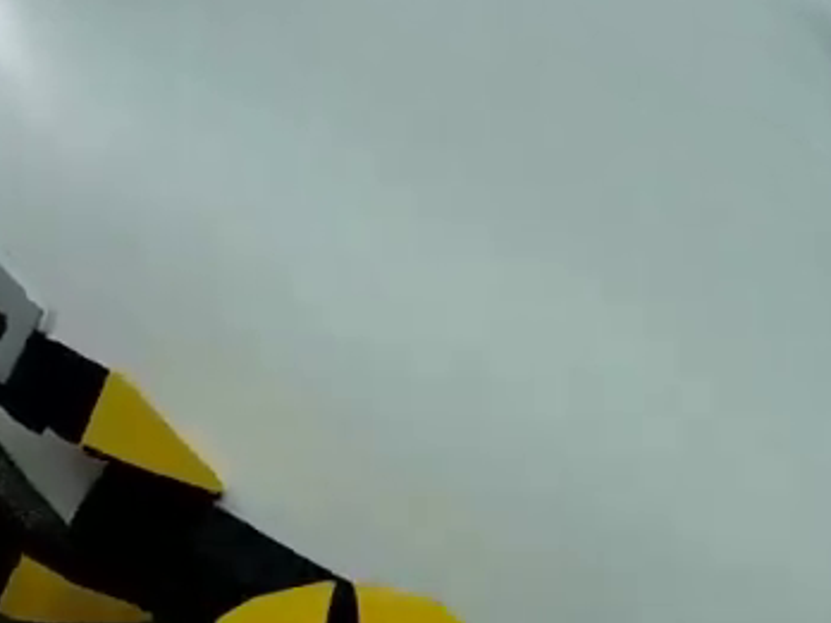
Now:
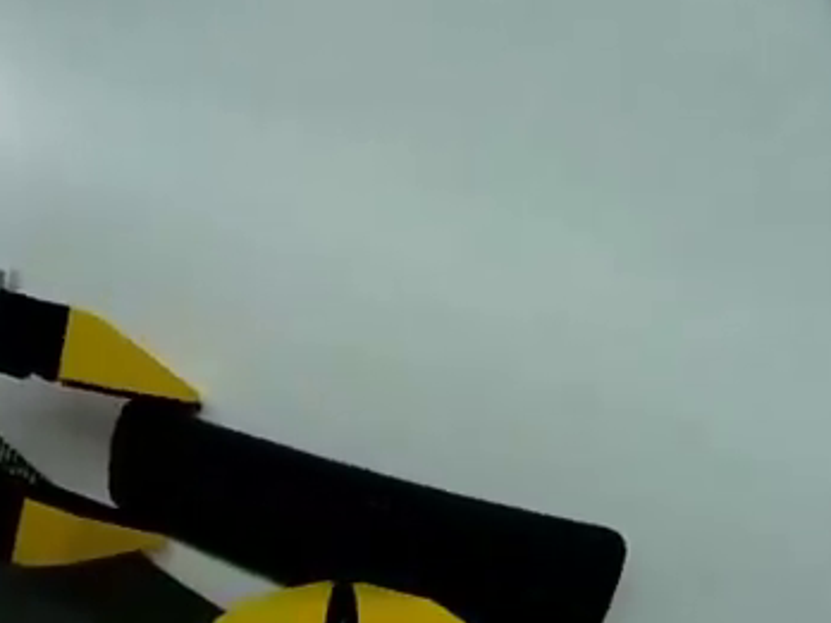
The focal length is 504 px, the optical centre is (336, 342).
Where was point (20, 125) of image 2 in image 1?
[61, 112]
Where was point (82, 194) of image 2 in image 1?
[114, 207]
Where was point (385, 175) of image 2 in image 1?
[435, 268]
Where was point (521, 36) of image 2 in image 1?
[589, 149]
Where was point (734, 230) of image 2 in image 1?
[752, 384]
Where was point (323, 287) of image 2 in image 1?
[354, 373]
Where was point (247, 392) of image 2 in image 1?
[257, 463]
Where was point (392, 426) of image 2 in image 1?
[400, 526]
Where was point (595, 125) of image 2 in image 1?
[645, 257]
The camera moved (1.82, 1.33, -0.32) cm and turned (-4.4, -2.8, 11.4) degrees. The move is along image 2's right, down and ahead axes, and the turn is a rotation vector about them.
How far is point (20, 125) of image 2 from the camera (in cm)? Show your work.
Same point in image 1: (61, 112)
Lens distortion: too large to triangulate
Estimated depth ≈ 24.8 cm
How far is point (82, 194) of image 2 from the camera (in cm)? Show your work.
Same point in image 1: (114, 207)
Lens distortion: too large to triangulate
Estimated depth ≈ 20.8 cm
